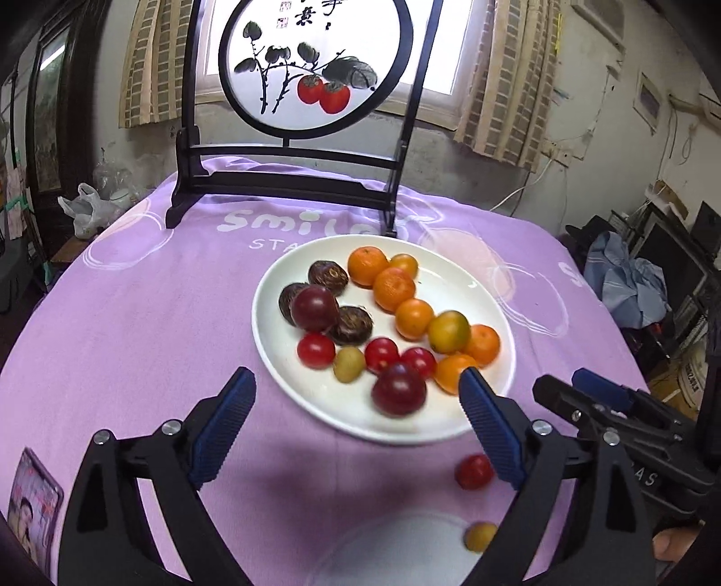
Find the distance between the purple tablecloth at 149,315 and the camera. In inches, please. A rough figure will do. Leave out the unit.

9

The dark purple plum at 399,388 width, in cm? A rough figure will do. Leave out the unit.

4

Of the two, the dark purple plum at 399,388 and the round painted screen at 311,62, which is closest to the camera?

dark purple plum

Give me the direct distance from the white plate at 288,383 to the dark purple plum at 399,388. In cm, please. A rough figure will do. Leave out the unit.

8

